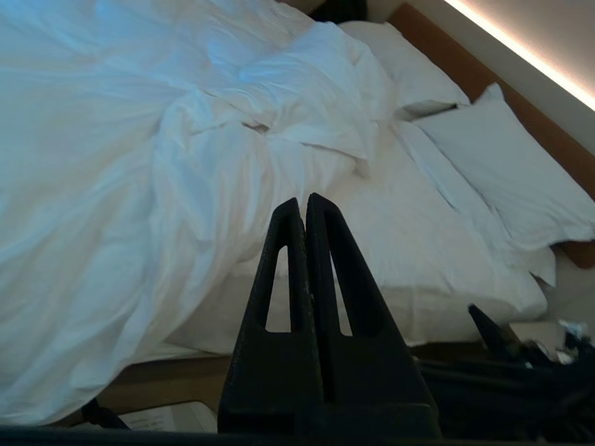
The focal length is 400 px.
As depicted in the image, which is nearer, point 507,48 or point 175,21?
point 175,21

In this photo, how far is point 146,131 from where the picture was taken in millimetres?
591

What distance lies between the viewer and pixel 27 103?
475mm

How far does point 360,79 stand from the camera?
4.134 feet

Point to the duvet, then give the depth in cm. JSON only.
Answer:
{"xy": [31, 185], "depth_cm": 41.4}

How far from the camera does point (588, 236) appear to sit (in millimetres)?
1416

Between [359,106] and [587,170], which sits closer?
[359,106]

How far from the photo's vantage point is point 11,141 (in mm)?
425

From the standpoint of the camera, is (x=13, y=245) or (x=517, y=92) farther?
(x=517, y=92)

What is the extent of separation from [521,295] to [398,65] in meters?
1.078

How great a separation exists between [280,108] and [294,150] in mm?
100

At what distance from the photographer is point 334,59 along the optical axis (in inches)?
43.39

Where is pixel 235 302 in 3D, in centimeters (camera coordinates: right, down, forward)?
(-10.8, 13.7, 68.9)

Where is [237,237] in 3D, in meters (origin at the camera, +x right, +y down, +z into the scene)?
(-0.080, 0.019, 0.528)

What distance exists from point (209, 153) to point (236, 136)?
0.078 meters

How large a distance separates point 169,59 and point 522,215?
122.3cm

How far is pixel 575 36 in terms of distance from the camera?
168.3cm

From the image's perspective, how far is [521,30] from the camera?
185.2 cm
